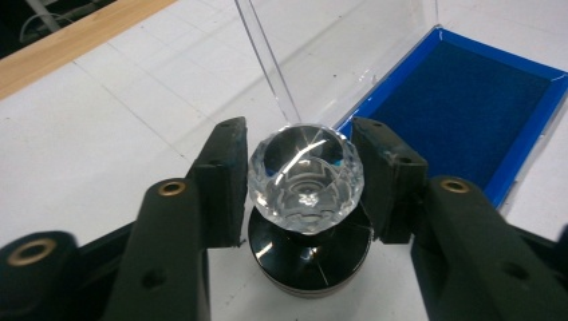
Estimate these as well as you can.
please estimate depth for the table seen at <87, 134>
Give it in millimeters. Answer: Roughly 194 mm from the viewpoint.
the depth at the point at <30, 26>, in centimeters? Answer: I'd estimate 121.9 cm.
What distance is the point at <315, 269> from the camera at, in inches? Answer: Depth: 4.1 in.
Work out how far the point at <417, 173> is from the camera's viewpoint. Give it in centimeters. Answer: It's about 8.0 cm away.
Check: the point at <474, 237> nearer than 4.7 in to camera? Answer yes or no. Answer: yes
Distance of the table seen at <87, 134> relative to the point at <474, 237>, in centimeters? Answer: Estimated: 22.0 cm.
